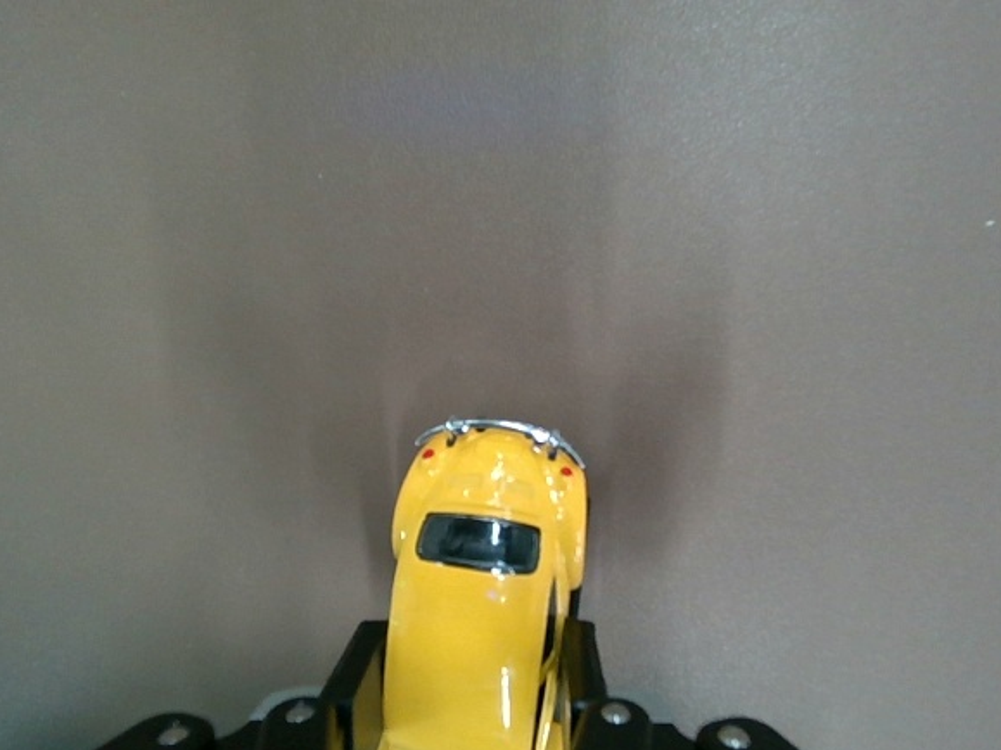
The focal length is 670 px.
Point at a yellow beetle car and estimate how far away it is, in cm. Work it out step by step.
Position in the image: (490, 526)
Edge pixels: (389, 618), (561, 632)
Size in the image = √((561 - 389)² + (632 - 618)²) = 173 px
Real size ≈ 3.8 cm
Distance from the camera = focal length · real size / size in the image = 670 · 3.8 / 173 = 14.7 cm
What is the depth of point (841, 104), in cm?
15.1
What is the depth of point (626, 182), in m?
0.158
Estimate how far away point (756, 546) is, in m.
0.167
